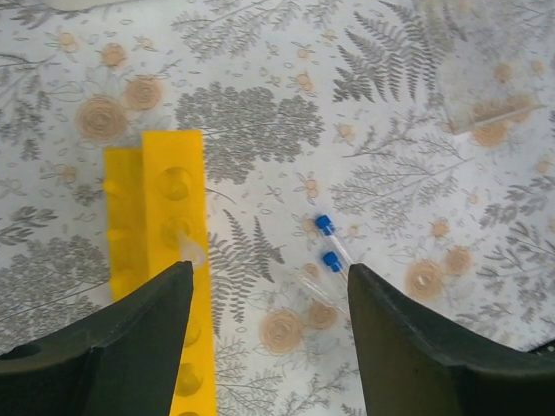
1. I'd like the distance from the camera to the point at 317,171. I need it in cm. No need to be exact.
39cm
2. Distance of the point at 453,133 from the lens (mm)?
425mm
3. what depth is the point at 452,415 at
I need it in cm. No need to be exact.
6cm
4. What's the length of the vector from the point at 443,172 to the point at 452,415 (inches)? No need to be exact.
15in
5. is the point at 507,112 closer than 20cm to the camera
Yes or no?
no
